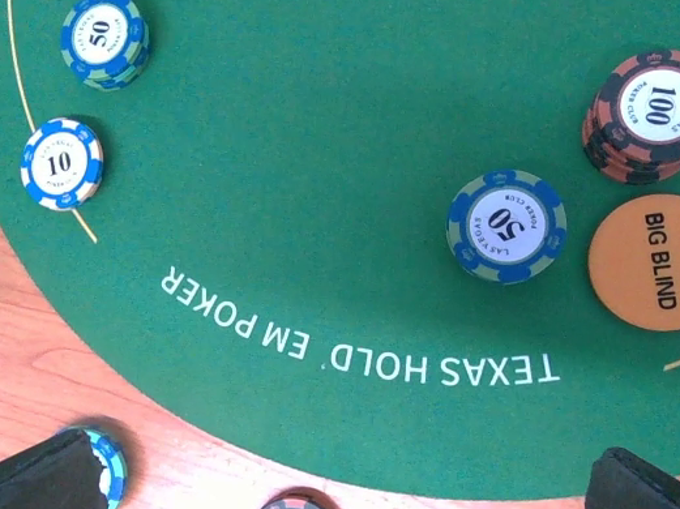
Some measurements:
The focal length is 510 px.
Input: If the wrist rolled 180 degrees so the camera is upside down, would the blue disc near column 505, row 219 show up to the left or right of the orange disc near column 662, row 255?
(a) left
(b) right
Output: (b) right
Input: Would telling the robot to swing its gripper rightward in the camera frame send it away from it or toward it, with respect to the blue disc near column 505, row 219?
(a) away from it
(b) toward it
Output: (b) toward it
